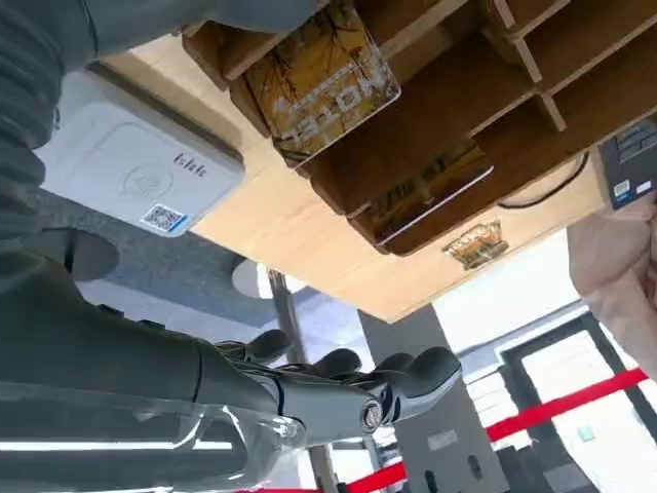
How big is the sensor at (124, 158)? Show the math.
True size: about 10.6 cm
Endpoints: (61, 120), (209, 211)
Size in pixels = sqrt((209 - 61)^2 + (211 - 120)^2) = 174 px
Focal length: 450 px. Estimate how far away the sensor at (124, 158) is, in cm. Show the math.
Depth = focal length * true size / size in pixels = 450 * 10.6 / 174 = 27.4 cm
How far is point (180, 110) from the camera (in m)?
0.28
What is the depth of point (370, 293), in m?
0.55
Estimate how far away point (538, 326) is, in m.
3.00
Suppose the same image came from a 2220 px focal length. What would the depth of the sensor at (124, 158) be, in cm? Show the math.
Depth = focal length * true size / size in pixels = 2220 * 10.6 / 174 = 135.2 cm
